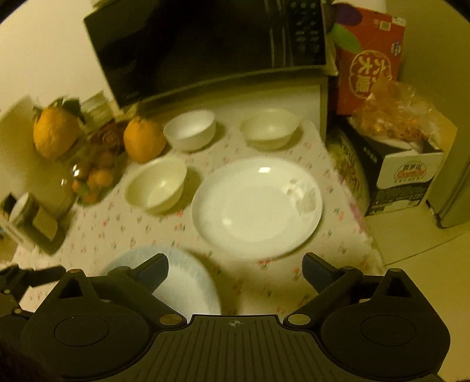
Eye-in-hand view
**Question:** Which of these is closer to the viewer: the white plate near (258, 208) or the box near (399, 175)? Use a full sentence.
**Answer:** The nearer to the camera, of the white plate near (258, 208) and the box near (399, 175), is the white plate.

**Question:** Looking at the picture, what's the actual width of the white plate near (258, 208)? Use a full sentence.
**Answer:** The real width of the white plate near (258, 208) is roughly 0.172m.

